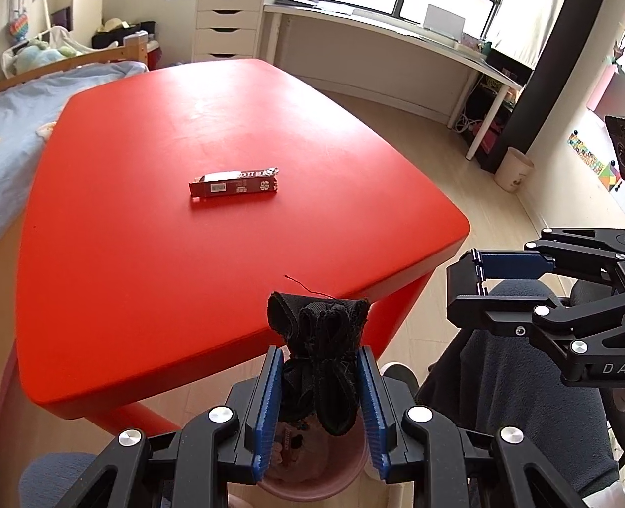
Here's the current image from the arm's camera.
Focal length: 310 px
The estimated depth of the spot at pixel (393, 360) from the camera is 0.741 meters.
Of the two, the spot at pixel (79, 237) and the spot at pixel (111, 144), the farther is the spot at pixel (111, 144).
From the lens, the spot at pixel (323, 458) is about 0.517 meters away.
